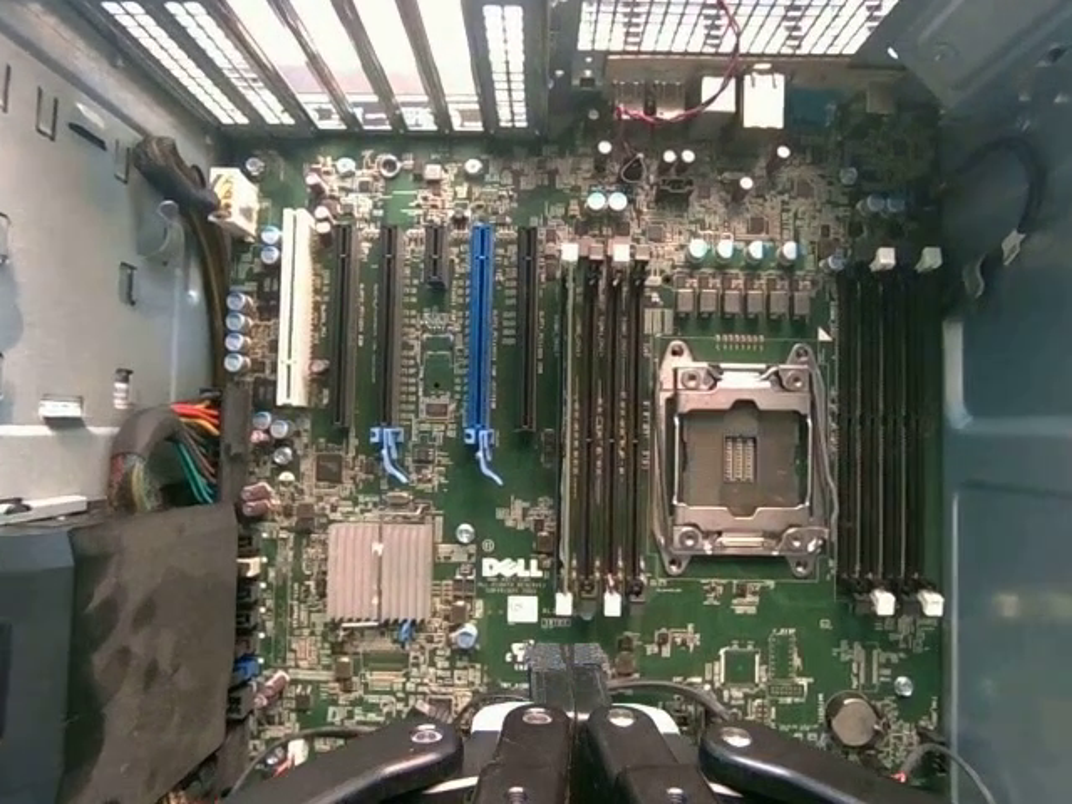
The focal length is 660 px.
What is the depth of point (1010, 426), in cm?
25.6
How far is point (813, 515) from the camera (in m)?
0.292
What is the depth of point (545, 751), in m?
0.086
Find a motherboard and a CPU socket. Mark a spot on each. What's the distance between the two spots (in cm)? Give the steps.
Motherboard: pixel (600, 386), depth ≈ 29.6 cm
CPU socket: pixel (734, 456), depth ≈ 29.3 cm
Offset across the image ≈ 6.7 cm
Depth offset = 29.6 - 29.3 = 0.3 cm
Distance = √(offset across the image² + depth offset²) = √(6.7² + 0.3²) = 6.7 cm
